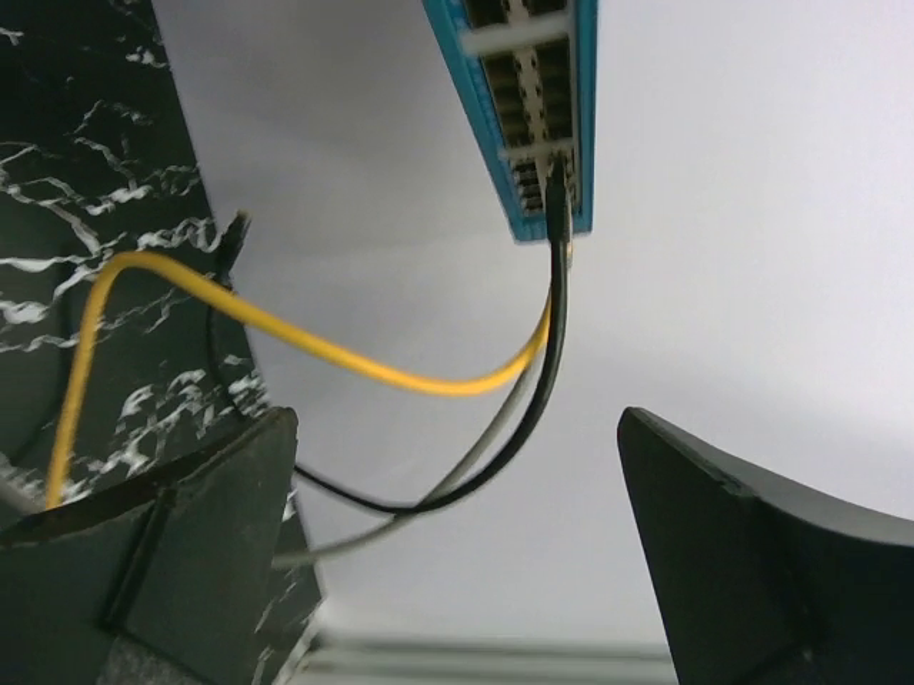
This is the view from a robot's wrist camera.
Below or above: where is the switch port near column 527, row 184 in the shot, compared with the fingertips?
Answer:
In the shot, the switch port near column 527, row 184 is above the fingertips.
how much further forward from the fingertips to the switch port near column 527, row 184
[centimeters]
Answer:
13.2 centimeters forward.
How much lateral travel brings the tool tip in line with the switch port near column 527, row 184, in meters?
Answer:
Close to 0.031 meters to the right.
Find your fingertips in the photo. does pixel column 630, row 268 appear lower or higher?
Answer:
In the photo, pixel column 630, row 268 appears higher than the fingertips.
